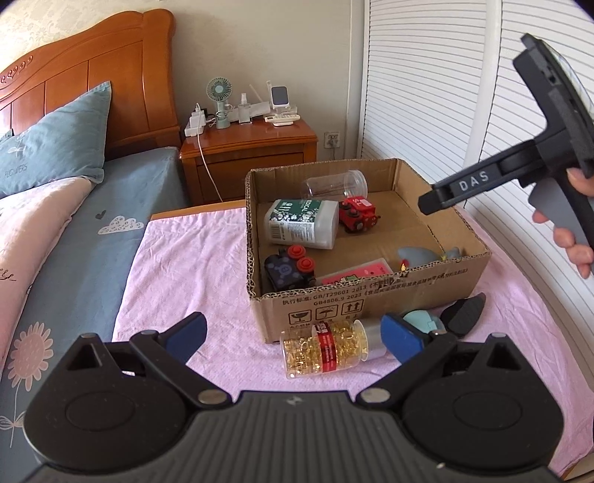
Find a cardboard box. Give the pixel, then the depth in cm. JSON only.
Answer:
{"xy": [375, 297], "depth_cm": 24.1}

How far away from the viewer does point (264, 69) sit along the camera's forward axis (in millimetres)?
1037

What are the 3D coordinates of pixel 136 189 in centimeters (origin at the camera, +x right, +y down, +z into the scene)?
(-45.9, -17.4, 70.3)

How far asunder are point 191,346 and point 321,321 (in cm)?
15.6

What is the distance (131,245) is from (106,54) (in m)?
0.877

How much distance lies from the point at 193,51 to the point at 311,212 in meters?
1.078

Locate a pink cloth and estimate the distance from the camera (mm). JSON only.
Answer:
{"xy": [178, 268], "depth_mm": 351}

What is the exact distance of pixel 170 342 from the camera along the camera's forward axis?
0.100 m

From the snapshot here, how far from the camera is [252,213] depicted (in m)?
0.337

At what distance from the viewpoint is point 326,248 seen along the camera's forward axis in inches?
12.90

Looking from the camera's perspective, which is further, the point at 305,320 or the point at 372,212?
the point at 372,212

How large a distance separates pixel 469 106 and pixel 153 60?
1.070 m

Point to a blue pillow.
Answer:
(56,145)

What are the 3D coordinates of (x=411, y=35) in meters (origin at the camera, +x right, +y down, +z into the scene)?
(0.405, -0.733, 0.671)

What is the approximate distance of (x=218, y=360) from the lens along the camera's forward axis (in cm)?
25.2

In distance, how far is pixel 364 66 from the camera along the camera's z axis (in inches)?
41.33

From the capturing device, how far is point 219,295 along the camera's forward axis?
0.316 meters

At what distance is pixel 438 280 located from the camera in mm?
244

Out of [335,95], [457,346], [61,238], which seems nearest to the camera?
[457,346]

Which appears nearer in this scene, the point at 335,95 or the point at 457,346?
the point at 457,346
